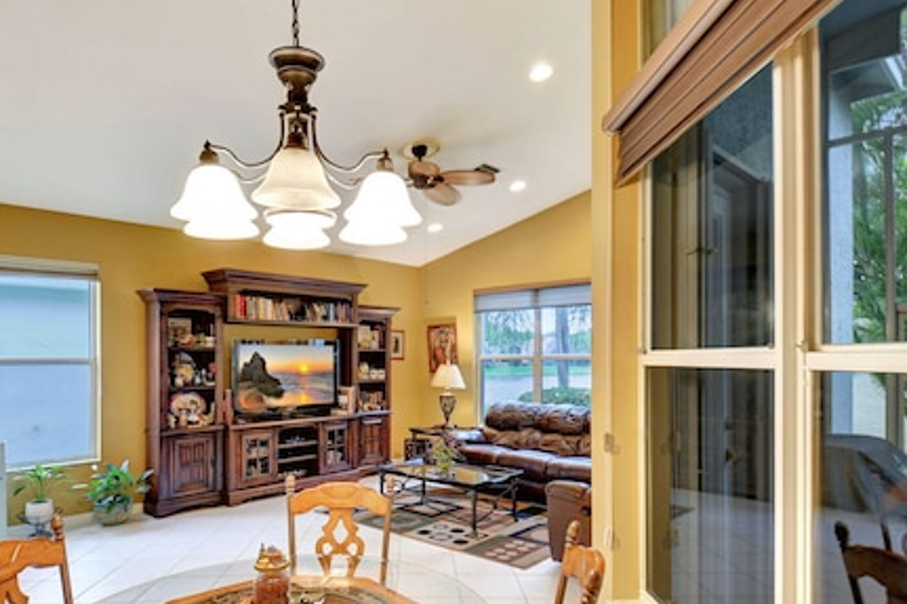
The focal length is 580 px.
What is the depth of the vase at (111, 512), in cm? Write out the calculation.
Edges: (93, 516), (132, 511)
Physical size ≈ 34.9 cm
Apparent size = √((132 − 93)² + (516 − 511)²) = 39 px
Distance from the camera = focal length × physical size / apparent size = 580 × 34.9 / 39 = 519.0 cm
